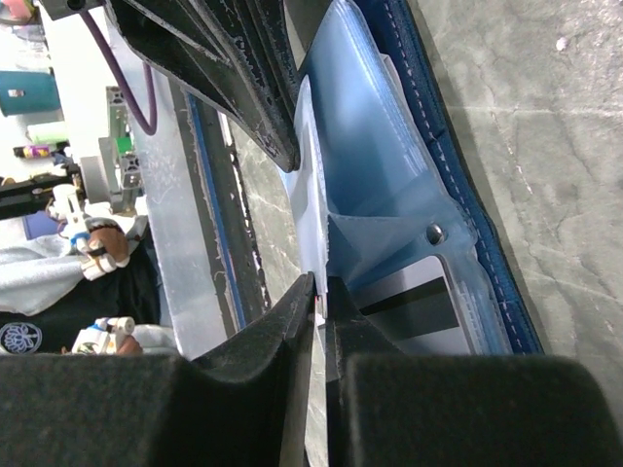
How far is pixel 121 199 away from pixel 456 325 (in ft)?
3.240

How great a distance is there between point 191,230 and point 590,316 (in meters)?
0.381

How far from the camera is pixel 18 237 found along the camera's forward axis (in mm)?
2400

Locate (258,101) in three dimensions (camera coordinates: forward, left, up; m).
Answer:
(0.130, 0.016, 0.040)

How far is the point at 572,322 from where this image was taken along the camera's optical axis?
0.087m

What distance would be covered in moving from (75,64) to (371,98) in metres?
2.711

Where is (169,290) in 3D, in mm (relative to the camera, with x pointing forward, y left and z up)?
(675, 221, -89)

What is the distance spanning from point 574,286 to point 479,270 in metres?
0.020

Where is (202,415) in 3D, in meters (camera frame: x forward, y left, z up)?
(0.040, 0.010, -0.017)

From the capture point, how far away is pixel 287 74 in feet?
0.426

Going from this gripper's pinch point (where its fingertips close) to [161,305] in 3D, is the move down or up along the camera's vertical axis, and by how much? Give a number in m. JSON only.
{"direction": "down", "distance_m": 0.162}

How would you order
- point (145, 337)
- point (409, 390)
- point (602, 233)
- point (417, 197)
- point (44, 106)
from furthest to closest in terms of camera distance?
point (44, 106)
point (145, 337)
point (417, 197)
point (602, 233)
point (409, 390)

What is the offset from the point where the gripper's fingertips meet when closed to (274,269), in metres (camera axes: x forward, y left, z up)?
(0.093, 0.023, -0.002)

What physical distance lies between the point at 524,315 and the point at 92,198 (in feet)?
3.417

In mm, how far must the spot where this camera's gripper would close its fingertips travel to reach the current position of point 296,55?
94

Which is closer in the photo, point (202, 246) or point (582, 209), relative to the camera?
point (582, 209)

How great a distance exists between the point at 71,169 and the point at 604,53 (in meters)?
1.078

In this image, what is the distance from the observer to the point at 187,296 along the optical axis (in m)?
0.533

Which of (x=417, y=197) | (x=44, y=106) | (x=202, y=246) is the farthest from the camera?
(x=44, y=106)

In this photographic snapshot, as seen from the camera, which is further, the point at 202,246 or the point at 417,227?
the point at 202,246

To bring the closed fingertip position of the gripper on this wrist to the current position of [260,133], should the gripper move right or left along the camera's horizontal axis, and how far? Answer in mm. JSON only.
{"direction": "left", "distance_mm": 20}

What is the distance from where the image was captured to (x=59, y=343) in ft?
3.474

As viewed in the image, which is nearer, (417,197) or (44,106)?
(417,197)

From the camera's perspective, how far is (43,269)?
1.079m

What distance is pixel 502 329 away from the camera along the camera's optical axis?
0.317ft

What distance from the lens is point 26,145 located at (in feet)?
7.779

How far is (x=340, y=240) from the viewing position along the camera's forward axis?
0.125 meters
